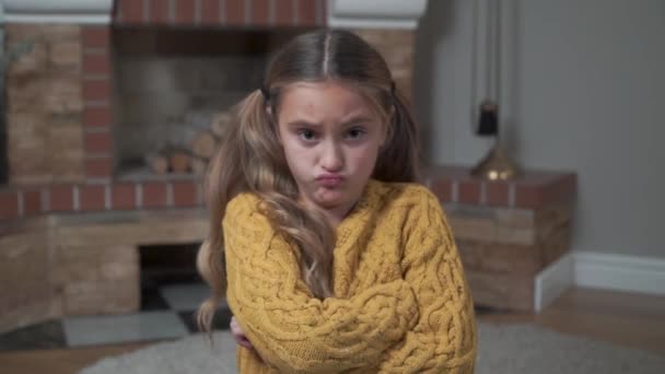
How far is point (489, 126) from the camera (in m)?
2.721
